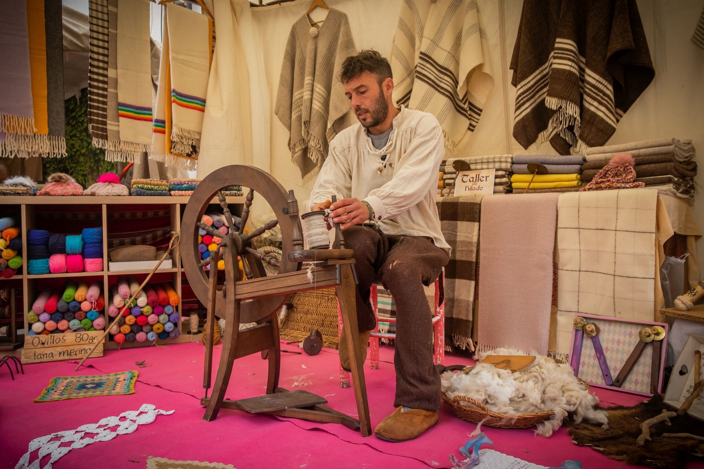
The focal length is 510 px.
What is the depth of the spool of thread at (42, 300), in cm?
327.9
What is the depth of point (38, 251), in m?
3.340
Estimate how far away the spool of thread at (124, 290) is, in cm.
344.1
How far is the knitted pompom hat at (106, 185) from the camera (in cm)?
348.4
